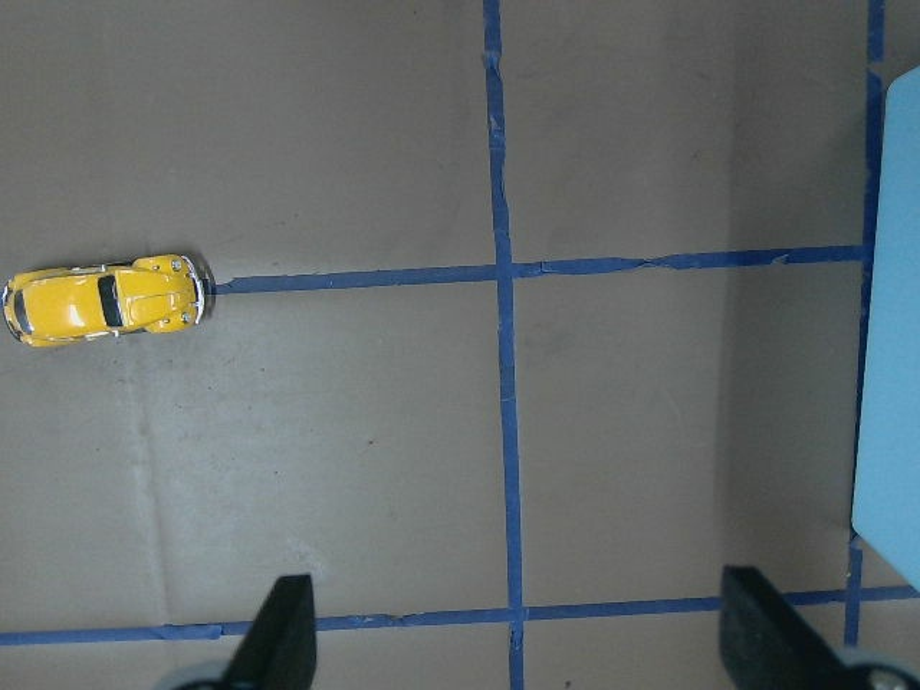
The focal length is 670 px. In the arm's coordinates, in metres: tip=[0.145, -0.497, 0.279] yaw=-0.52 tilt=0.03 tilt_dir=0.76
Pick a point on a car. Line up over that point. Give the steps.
Car: at (55, 308)
Where the gripper would land: (479, 395)
Error right in the image ≈ -0.251 m
Error up in the image ≈ 0.065 m
Image right, in the arm's axes = (cos(yaw), sin(yaw)) = (cos(-0.52), sin(-0.52)) = (0.868, -0.497)
Image up, in the arm's axes = (-sin(yaw), cos(yaw)) = (0.497, 0.868)
Move = error right × image right + error up × image up = -0.251 × (0.868, -0.497) + 0.065 × (0.497, 0.868) = (-0.186, 0.181) m
Goal = tip + move = (0.145, -0.497) + (-0.186, 0.181) = (-0.041, -0.316) m
Length of the move = √((-0.186)² + 0.181²) = 0.260 m
Lined up to begin with (within 0.02 m)? 0.260 ≥ 0.02, so no
